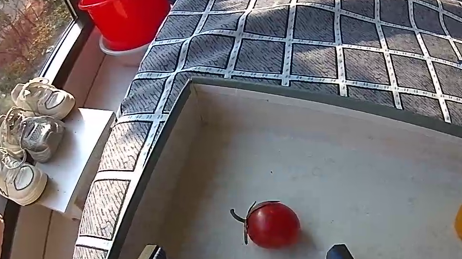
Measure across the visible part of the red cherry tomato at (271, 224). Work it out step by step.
Physical size ≈ 2.5 cm
Endpoints: (243, 233), (297, 217)
Size in pixels = √((297 − 243)² + (233 − 217)²) = 56 px
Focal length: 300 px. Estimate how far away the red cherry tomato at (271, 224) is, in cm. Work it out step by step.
Distance = focal length × physical size / size in pixels = 300 × 2.5 / 56 = 13.4 cm
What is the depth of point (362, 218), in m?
0.142
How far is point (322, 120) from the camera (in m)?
0.151
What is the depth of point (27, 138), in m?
0.573
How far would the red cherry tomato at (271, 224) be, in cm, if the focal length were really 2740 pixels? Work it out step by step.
Distance = focal length × physical size / size in pixels = 2740 × 2.5 / 56 = 122.3 cm
